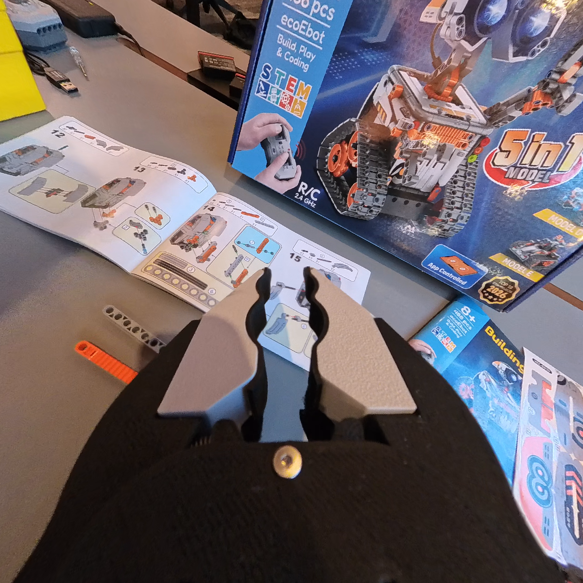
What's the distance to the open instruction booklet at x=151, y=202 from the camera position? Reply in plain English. Somewhere near 0.217 m.
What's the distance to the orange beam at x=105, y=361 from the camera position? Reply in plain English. Somewhere near 0.158 m.
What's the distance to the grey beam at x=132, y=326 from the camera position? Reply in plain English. Somewhere near 0.172 m.
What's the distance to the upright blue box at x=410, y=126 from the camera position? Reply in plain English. Somewhere near 0.195 m.
